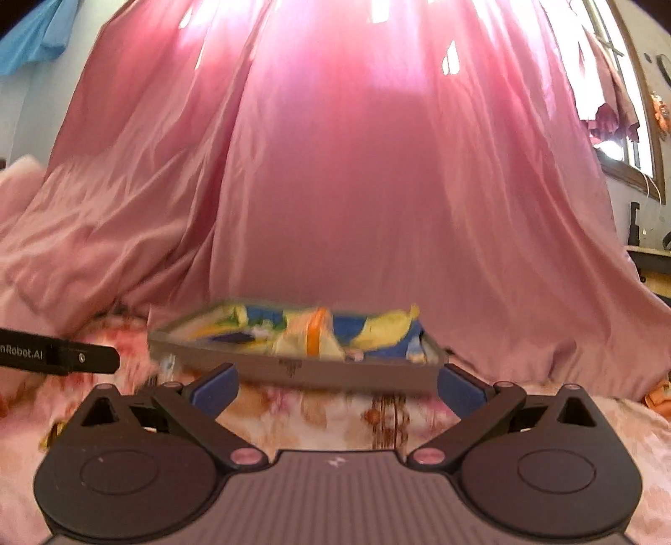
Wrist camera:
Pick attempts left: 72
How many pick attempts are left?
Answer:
72 pick attempts
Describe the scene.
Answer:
A dark robot gripper reaches over a surface covered in patterned fabric, where a shallow grey box or tray holds blue, yellow and white material. A large sheet of pink cloth hangs behind it, with light shining through. A window with a wooden frame is at the upper right, and some blue cloth hangs at the upper left.
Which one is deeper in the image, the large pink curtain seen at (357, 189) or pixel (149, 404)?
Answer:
the large pink curtain seen at (357, 189)
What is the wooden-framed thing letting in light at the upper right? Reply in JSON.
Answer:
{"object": "window"}
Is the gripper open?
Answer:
Yes, it's open.
